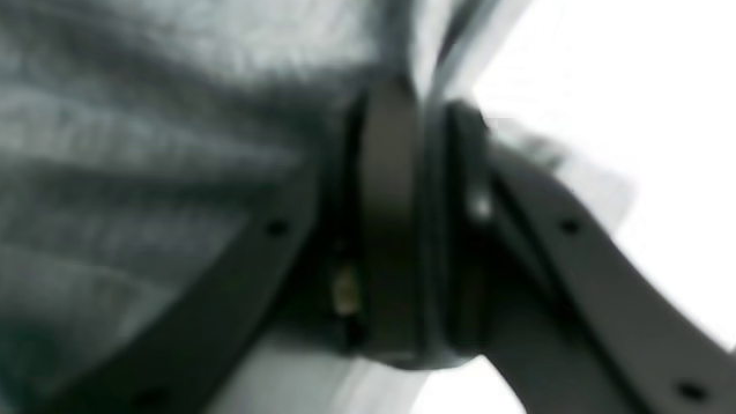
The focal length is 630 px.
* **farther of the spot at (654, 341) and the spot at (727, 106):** spot at (727, 106)
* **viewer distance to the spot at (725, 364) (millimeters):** 61
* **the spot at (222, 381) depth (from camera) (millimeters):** 63
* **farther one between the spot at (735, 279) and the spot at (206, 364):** spot at (735, 279)
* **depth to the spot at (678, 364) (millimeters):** 61
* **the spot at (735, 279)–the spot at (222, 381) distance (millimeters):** 205
